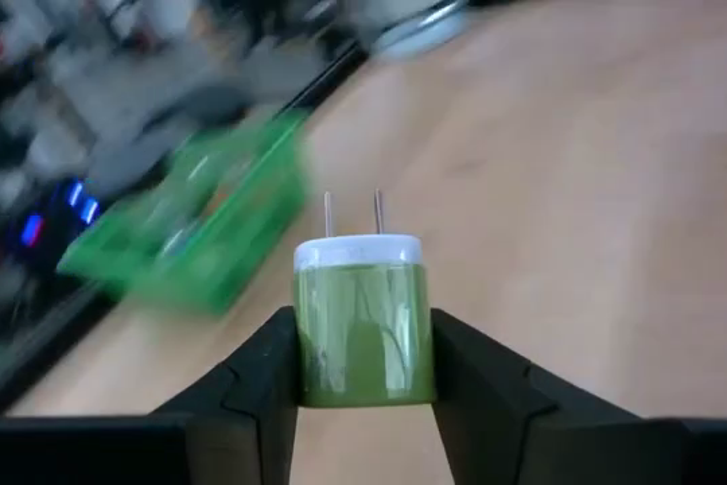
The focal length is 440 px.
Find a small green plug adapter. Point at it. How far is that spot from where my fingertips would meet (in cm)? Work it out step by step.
Where the fingertips would meet: pixel (358, 323), depth ≈ 11.0 cm
Small green plug adapter: pixel (364, 324), depth ≈ 8.5 cm
Forward = object depth - fingertip depth = 8.5 - 11.0 = -2.5 cm
Right of the fingertips ≈ -0.1 cm
Down from the fingertips ≈ -0.4 cm
Total distance = sqrt(forward^2 + right^2 + down^2) = sqrt((-2.5)^2 + (-0.1)^2 + (-0.4)^2) = 2.5 cm
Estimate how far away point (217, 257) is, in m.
0.25
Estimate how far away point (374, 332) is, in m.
0.09
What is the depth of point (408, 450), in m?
0.16
